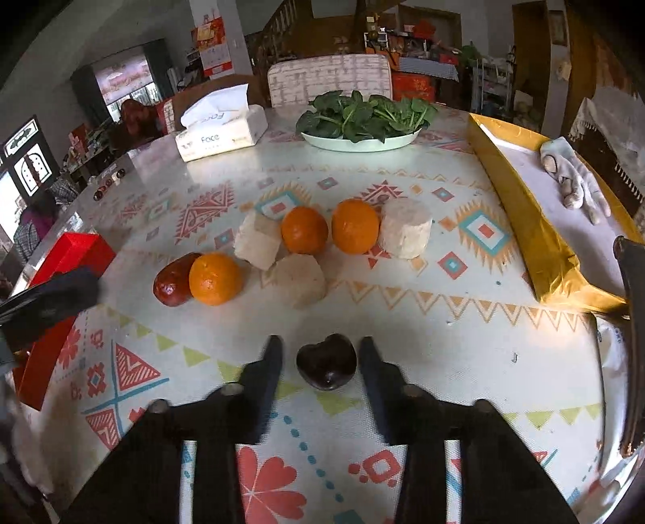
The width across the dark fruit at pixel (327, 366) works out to 0.028 m.
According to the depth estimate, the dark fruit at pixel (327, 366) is 0.105 m from the camera.
